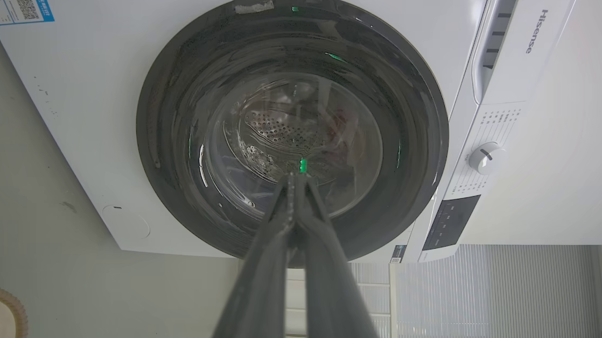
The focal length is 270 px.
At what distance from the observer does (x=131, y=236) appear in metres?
0.639

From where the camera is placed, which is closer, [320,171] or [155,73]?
[155,73]

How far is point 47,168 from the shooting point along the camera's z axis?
1.658 feet

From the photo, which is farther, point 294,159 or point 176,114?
point 294,159

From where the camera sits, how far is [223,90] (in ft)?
1.304

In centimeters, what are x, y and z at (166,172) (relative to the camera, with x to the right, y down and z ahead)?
(-23.7, 0.6, 46.5)

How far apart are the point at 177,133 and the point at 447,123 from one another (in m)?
0.421

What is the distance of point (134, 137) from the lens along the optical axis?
1.569ft

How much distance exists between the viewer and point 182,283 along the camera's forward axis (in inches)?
40.57

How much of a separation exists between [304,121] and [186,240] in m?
0.401

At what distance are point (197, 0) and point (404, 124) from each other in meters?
0.342

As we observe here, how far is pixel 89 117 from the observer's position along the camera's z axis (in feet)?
1.532

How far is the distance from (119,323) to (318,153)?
71.5cm

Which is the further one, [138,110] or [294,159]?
[294,159]

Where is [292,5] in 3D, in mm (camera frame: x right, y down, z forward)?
(-10, -205, 323)

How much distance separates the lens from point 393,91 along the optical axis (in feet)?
1.222

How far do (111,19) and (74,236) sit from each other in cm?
47.1

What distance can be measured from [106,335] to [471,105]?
3.162ft

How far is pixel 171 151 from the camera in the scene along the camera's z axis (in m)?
0.445

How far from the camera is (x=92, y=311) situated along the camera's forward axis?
2.009ft

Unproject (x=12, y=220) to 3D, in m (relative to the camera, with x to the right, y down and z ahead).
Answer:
(-0.507, 0.091, 0.440)
